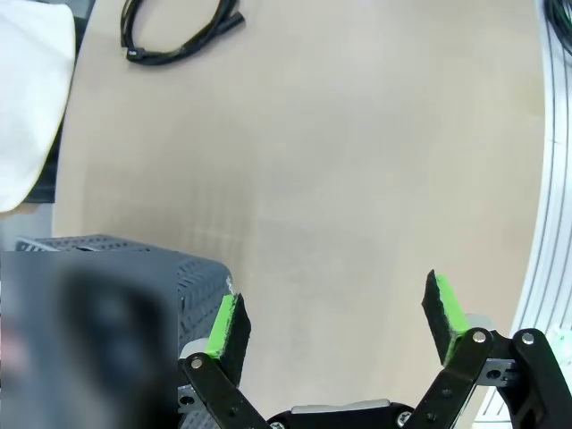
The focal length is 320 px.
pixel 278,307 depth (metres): 0.323
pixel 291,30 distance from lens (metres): 0.298
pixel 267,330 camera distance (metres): 0.328
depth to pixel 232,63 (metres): 0.314
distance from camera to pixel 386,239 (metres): 0.296
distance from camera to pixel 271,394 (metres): 0.333
